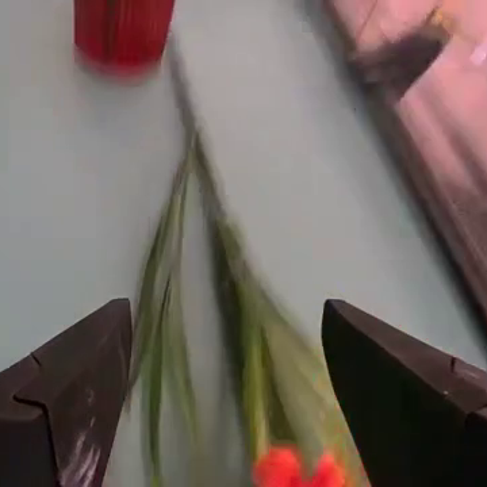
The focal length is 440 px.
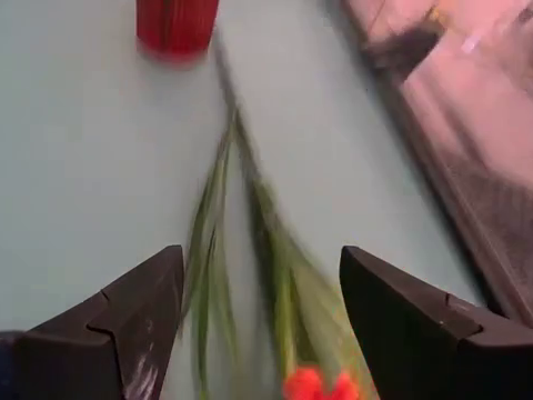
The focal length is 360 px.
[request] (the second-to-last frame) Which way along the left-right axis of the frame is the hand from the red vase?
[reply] right
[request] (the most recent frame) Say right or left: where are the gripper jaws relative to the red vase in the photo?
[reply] right
